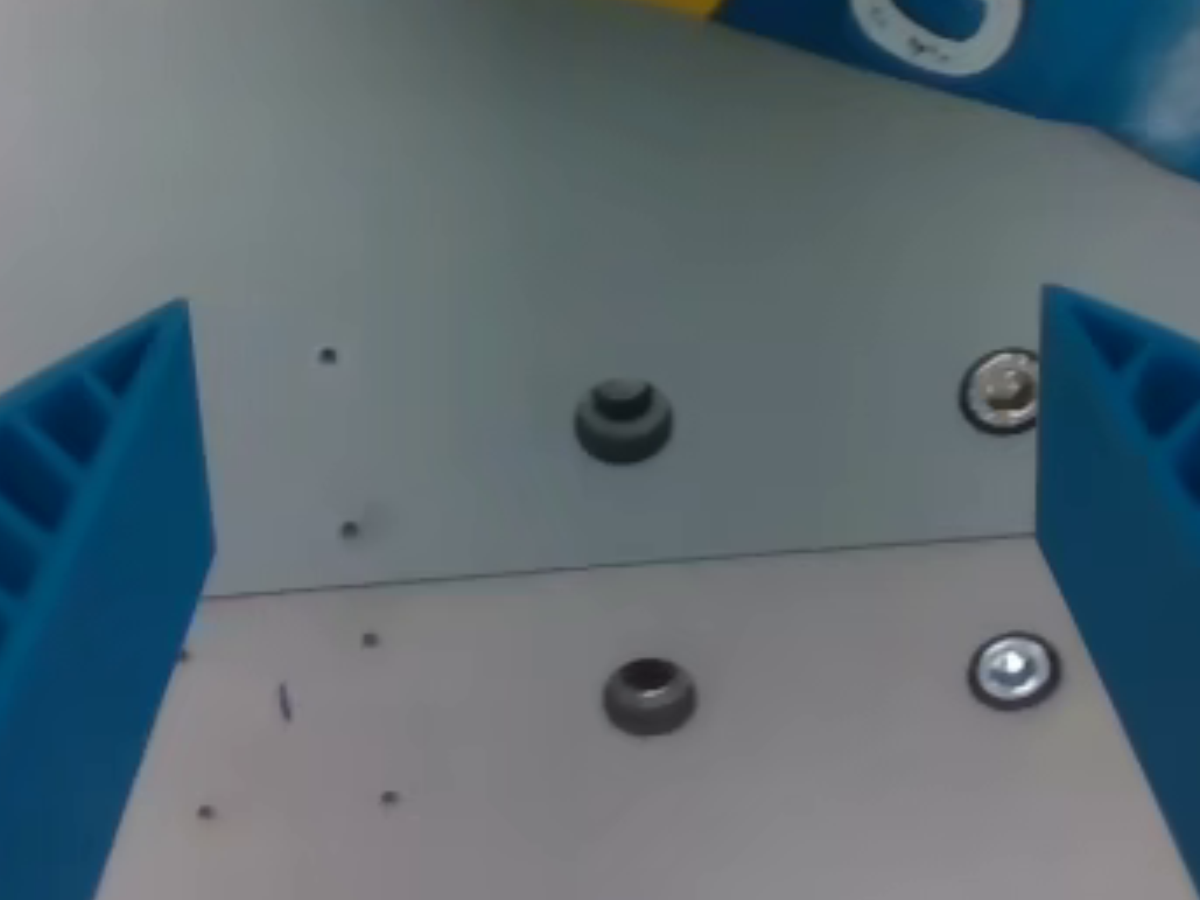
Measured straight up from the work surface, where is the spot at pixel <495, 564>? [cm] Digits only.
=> 0.0
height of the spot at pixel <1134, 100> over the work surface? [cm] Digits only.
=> 2.6
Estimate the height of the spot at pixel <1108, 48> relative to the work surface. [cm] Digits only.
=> 3.0
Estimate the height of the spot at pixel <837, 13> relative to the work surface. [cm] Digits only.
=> 3.3
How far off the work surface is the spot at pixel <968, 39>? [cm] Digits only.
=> 3.2
